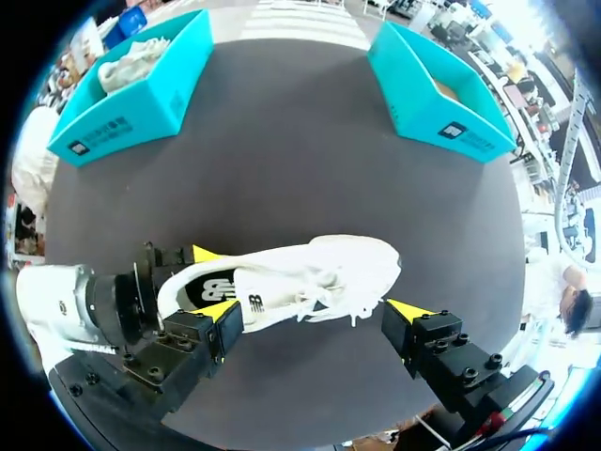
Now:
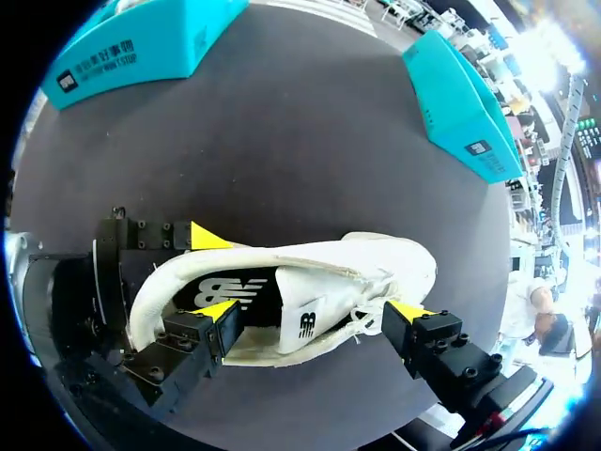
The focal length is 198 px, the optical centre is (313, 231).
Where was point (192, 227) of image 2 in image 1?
[194, 248]
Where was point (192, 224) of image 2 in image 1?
[194, 246]
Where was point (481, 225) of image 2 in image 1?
[478, 207]
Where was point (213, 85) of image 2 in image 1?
[196, 133]
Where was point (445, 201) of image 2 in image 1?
[426, 191]
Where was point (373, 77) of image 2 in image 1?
[336, 87]
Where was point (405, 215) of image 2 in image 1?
[376, 213]
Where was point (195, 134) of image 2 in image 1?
[189, 178]
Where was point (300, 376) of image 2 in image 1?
[290, 360]
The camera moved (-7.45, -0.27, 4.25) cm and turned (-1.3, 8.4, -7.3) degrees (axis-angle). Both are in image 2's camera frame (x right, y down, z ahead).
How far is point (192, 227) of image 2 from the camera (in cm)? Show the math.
In image 1: (194, 248)
Lens distortion: too large to triangulate
Depth by eye: about 12.2 cm
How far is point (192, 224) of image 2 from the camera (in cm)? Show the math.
In image 1: (194, 246)
Lens distortion: too large to triangulate
Depth by eye: about 12.2 cm
